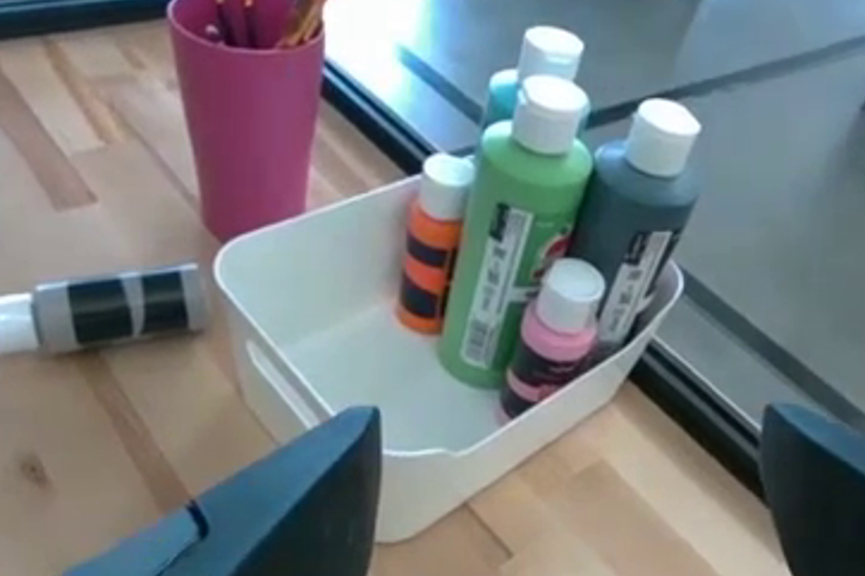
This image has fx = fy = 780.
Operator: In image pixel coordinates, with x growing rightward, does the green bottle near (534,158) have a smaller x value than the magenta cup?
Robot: no
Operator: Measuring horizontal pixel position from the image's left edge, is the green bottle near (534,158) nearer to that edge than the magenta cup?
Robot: no
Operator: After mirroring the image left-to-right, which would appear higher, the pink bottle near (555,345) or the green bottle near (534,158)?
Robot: the green bottle
